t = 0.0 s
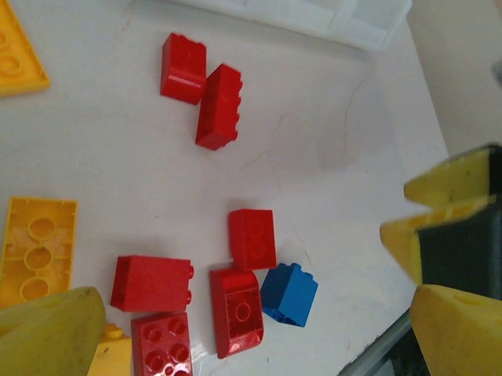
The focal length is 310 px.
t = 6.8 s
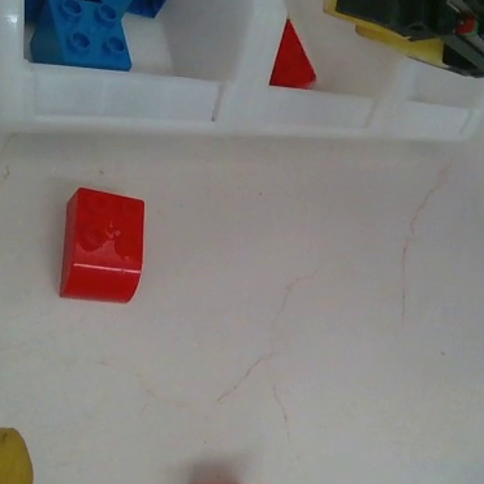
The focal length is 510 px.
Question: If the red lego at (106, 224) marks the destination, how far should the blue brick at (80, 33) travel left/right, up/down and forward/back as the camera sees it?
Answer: right 0.3 in, down 3.3 in, forward 0.4 in

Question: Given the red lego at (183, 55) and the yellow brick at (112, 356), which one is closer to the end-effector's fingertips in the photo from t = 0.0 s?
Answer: the yellow brick

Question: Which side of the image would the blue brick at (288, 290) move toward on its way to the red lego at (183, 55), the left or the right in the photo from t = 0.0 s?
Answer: left

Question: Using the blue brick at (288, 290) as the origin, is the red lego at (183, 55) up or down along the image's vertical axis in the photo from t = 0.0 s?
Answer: up

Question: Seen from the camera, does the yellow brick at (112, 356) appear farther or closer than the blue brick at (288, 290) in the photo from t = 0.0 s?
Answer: closer

